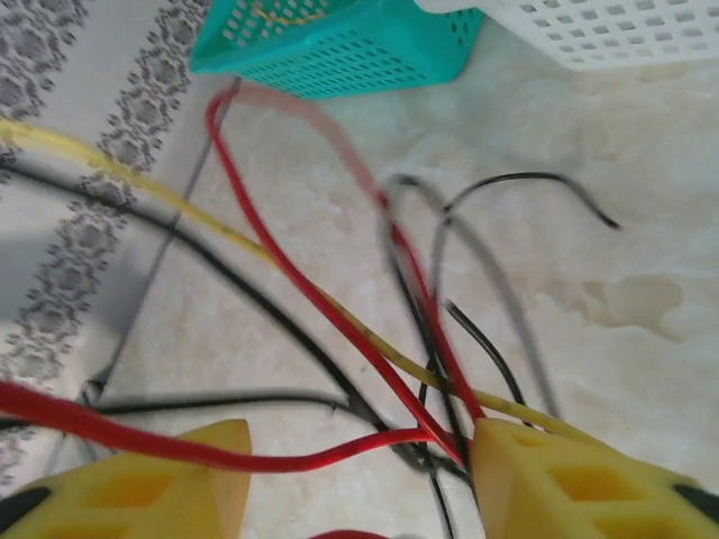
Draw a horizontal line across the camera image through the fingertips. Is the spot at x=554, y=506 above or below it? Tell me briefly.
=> The spot at x=554, y=506 appears below the fingertips in the camera image.
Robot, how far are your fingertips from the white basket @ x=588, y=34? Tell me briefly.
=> About 205 millimetres straight-line.
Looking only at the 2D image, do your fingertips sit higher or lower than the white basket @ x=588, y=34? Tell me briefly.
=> In the 2D image, the fingertips appear lower than the white basket @ x=588, y=34.
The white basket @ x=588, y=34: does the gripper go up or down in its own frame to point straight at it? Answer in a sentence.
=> Move up.
